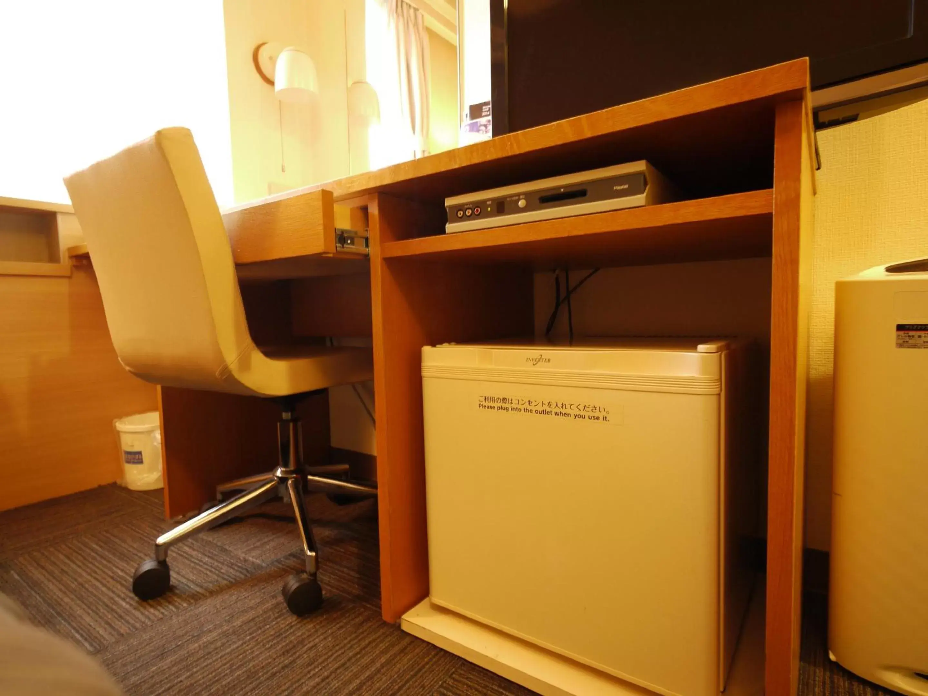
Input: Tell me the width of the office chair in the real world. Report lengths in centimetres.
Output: 42.5cm
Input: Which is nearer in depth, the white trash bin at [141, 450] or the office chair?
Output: The office chair
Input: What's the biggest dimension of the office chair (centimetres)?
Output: 84.7cm
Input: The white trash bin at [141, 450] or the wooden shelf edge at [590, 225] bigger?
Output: The wooden shelf edge
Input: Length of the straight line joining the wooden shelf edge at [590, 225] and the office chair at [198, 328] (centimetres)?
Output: 64.9cm
